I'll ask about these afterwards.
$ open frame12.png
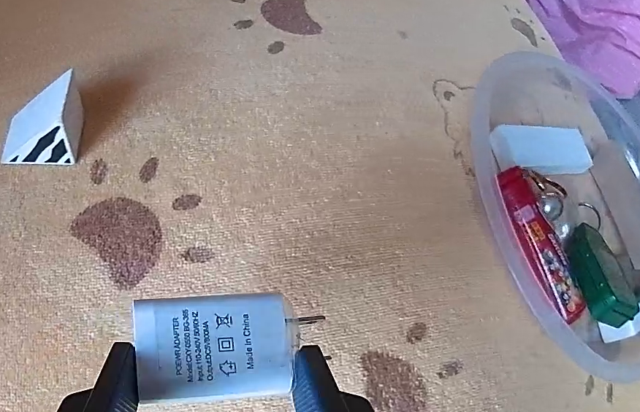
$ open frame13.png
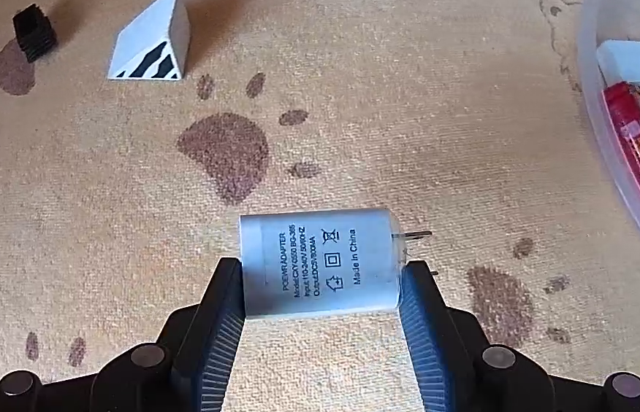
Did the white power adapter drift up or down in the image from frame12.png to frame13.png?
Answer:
Up.
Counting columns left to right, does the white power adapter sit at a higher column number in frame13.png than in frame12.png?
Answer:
Yes.
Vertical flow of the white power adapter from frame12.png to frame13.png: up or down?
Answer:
Up.
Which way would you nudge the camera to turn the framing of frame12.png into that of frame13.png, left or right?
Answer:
Left.
